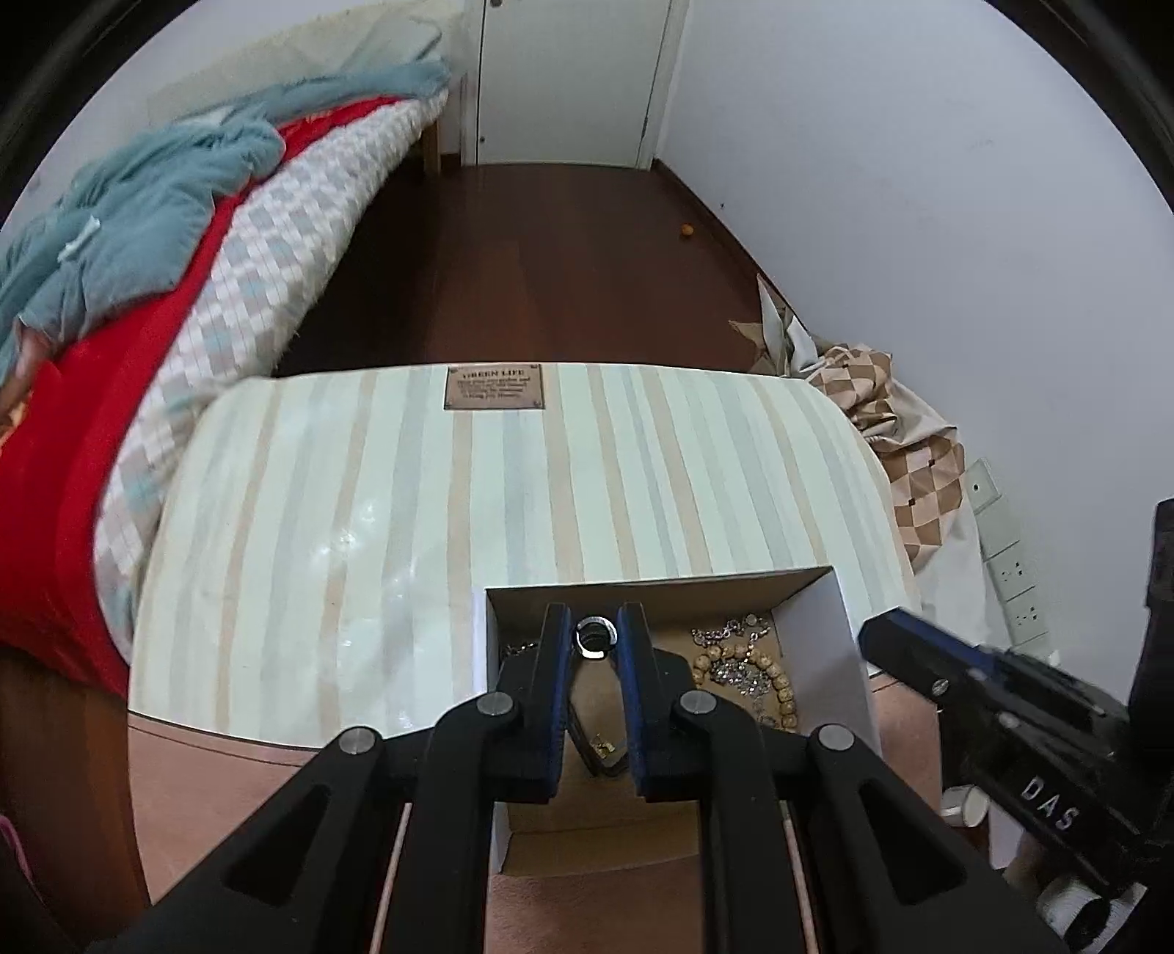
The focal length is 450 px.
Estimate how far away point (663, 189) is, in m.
1.70
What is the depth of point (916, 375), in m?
0.75
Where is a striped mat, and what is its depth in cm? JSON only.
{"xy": [439, 514], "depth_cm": 27.3}
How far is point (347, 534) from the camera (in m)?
0.26
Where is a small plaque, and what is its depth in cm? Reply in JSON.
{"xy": [495, 386], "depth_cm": 33.1}
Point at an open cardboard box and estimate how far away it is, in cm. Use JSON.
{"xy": [807, 587], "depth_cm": 22.9}
